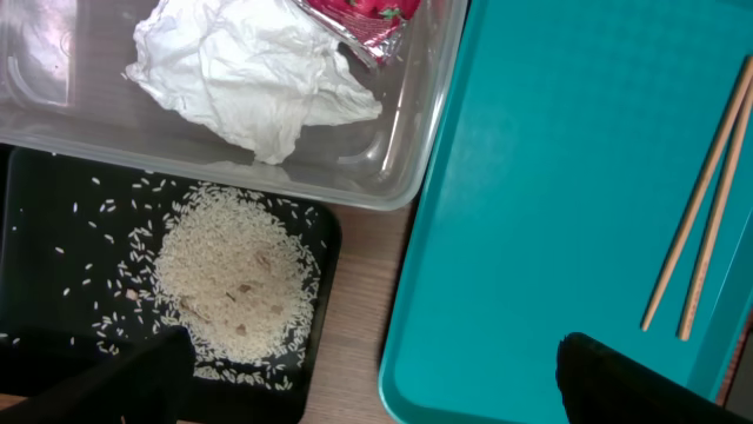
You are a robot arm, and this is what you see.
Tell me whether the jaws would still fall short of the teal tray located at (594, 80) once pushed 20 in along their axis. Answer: No
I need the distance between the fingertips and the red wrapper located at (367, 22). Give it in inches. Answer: 9.0 in
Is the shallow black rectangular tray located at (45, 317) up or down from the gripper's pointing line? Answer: Down
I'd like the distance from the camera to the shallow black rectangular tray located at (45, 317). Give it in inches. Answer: 12.1 in
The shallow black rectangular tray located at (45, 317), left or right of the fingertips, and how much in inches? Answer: Left 10.7 in
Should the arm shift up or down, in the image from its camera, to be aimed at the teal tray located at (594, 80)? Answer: Up
